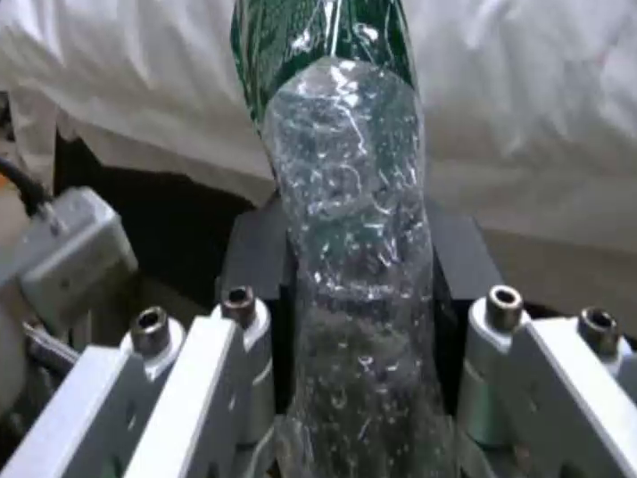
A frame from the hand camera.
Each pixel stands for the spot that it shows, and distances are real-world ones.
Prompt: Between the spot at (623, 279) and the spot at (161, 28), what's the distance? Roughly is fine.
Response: About 43 cm

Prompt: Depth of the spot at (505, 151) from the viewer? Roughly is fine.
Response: About 30 cm

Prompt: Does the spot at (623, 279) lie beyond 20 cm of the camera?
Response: Yes

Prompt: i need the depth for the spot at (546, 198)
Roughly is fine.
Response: About 29 cm

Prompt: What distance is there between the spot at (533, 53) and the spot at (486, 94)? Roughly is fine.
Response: About 3 cm

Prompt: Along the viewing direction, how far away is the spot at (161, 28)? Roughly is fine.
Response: About 43 cm

